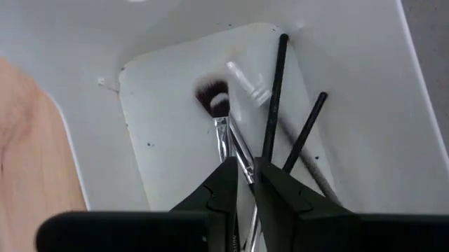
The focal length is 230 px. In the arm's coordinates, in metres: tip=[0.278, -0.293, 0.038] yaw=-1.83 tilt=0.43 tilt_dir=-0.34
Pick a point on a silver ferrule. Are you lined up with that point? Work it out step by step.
Silver ferrule: at (223, 133)
Spot straight below the gripper: (237, 158)
Offset right in the image ≈ -0.010 m
Offset up in the image ≈ 0.017 m
Image right, in the arm's axes = (cos(yaw), sin(yaw)) = (cos(-1.83), sin(-1.83)) = (-0.256, -0.967)
Image up, in the arm's axes = (-sin(yaw), cos(yaw)) = (0.967, -0.256)
Move = offset right · image right + offset up · image up = -0.010 · (-0.256, -0.967) + 0.017 · (0.967, -0.256) = (0.019, 0.005) m
New position = tip + move = (0.278, -0.293) + (0.019, 0.005) = (0.297, -0.288) m
Length of the move = √(0.019² + 0.005²) = 0.01965 m
Lined up (within 0.02 m)? 0.01965 < 0.02, so yes
